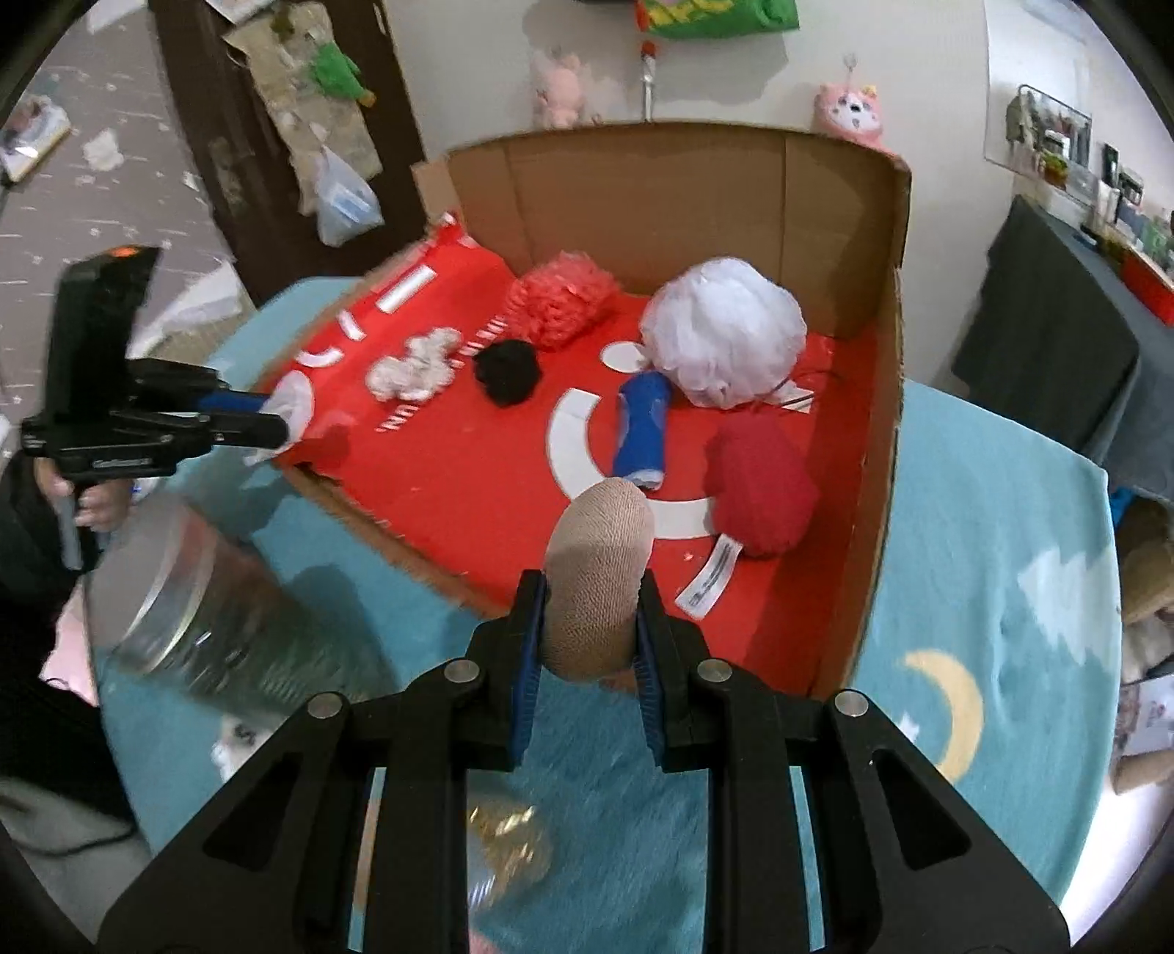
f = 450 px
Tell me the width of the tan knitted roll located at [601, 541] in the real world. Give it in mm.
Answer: Close to 23 millimetres.
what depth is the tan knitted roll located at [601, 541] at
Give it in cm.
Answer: The depth is 10.5 centimetres.
